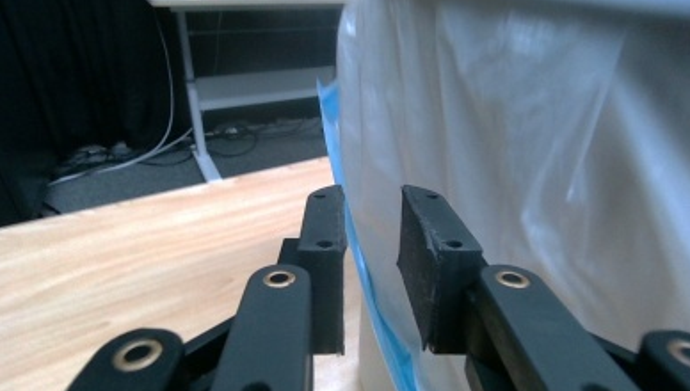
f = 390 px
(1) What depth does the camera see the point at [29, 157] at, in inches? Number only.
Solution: 54.0
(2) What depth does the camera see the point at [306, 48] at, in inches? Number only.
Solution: 75.0
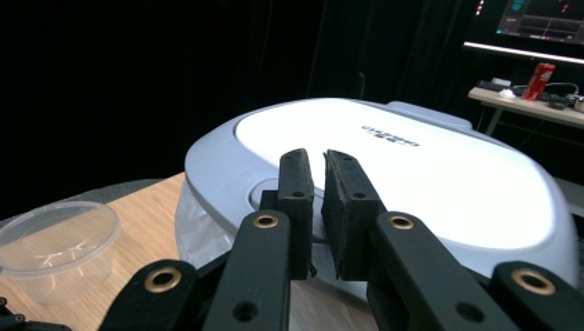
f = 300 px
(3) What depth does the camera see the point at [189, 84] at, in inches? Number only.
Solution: 51.8
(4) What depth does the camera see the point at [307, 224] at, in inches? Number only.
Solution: 3.2
